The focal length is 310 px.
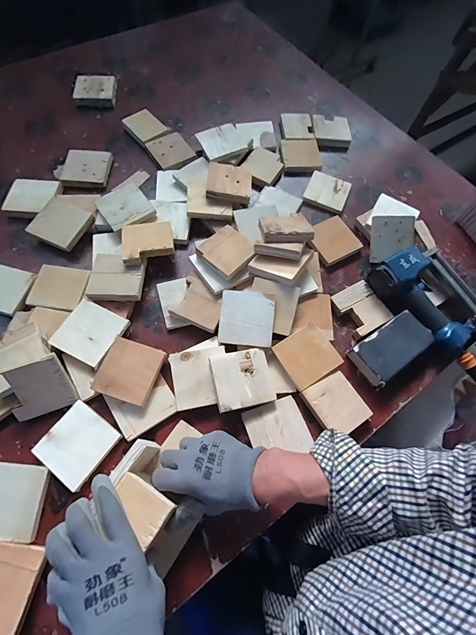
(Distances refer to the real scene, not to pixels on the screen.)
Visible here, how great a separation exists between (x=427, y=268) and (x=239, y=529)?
0.55m

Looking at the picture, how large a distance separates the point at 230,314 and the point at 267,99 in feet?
2.07

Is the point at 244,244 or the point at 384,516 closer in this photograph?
the point at 384,516

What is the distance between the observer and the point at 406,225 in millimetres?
595

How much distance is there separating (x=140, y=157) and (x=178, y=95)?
0.22m

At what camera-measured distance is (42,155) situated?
68.7cm

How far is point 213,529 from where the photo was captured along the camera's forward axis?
1.383 ft

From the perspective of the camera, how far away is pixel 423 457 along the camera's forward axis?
34.9 centimetres

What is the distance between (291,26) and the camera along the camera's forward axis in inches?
57.61

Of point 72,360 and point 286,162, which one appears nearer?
point 72,360

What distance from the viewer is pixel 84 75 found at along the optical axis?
2.541 ft

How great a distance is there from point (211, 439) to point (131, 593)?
0.17 m

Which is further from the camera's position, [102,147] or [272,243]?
[102,147]

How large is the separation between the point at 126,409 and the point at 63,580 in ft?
0.68

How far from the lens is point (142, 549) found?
0.33 m

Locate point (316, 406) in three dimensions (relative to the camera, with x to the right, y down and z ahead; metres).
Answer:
(0.123, 0.139, 0.477)

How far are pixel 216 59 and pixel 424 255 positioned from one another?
2.483 ft

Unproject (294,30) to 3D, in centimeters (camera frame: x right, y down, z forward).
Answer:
(27.1, -137.8, 148.4)

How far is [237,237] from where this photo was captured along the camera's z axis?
574 millimetres

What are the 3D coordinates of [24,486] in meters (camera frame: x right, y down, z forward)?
(-0.297, 0.235, 0.434)

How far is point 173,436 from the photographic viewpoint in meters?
0.46

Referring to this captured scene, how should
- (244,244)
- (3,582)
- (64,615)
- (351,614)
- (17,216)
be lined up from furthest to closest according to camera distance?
(17,216) > (244,244) > (3,582) > (64,615) > (351,614)

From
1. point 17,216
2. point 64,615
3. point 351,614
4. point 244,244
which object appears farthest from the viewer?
point 17,216
